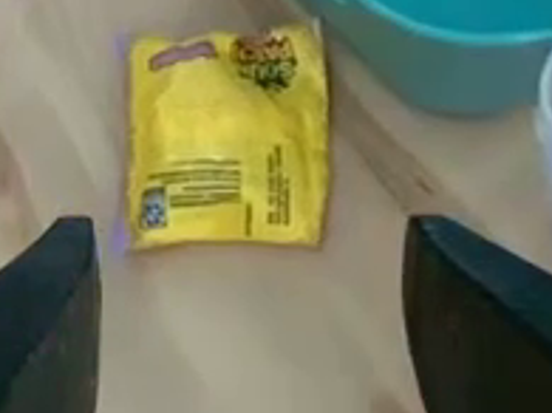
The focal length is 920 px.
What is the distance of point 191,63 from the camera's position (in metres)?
0.29

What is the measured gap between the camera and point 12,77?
1.068 ft

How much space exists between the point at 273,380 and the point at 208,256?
0.04 meters

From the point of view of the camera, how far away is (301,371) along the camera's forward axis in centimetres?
27.9

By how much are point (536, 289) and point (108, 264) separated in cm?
22.3

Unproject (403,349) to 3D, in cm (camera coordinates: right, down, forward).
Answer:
(3.6, 4.1, 27.8)

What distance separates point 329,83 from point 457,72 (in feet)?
0.23

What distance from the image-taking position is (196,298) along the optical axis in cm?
29.1

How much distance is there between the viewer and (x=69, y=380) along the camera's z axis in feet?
0.28

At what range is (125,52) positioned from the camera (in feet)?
1.06

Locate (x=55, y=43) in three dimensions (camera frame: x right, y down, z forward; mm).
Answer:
(-81, -59, 327)

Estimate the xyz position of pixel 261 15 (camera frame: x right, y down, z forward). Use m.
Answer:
(-0.006, -0.067, 0.320)

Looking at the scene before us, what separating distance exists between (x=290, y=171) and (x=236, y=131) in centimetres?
2.1

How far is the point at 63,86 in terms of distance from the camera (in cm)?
32.1

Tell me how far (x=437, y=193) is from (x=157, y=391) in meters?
0.10

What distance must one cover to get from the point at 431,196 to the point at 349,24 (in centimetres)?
6.0

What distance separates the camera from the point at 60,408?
81 millimetres

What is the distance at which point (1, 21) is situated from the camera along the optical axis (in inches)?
13.16
